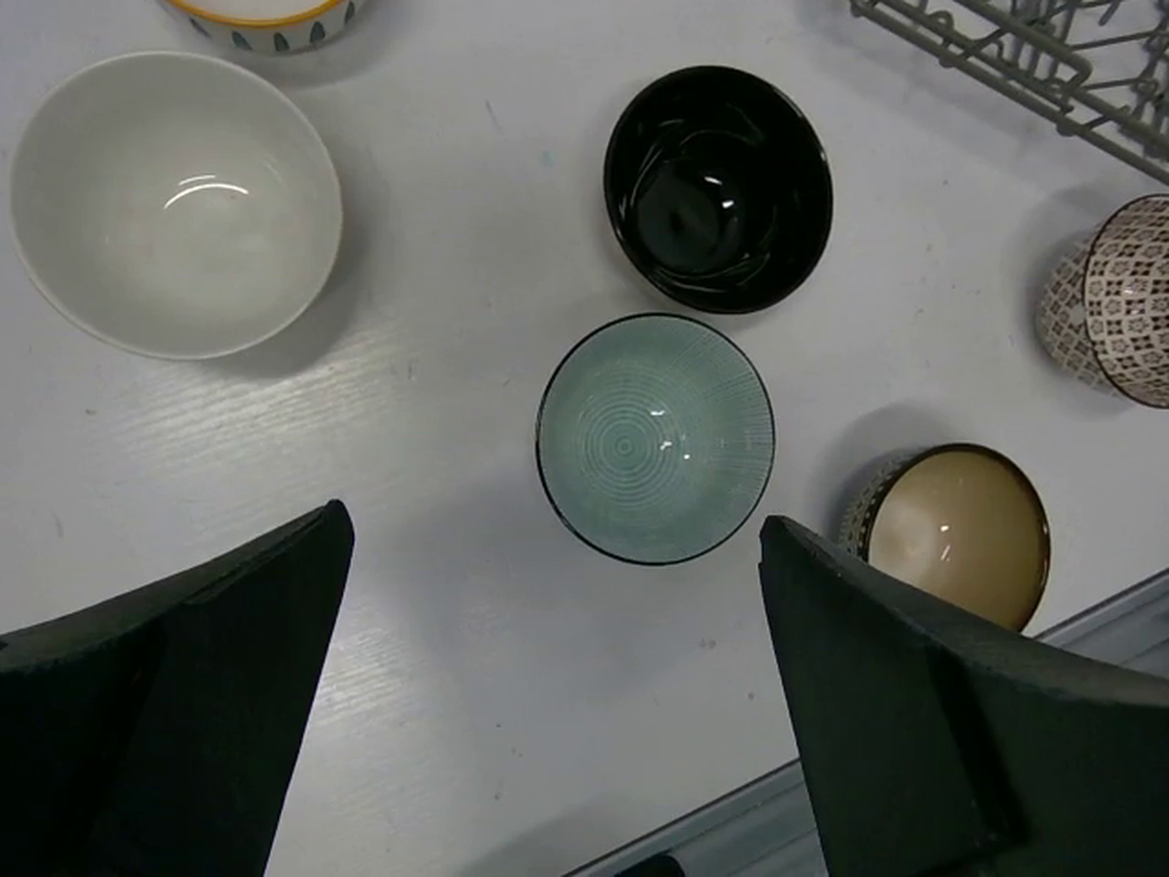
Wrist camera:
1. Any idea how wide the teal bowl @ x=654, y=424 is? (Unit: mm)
I'd estimate 111 millimeters.
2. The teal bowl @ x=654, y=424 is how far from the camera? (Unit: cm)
Roughly 36 centimeters.
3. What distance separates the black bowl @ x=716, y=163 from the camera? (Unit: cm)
Estimated at 36 centimeters.
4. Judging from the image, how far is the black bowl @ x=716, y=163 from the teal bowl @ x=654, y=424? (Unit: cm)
It comes to 14 centimeters.
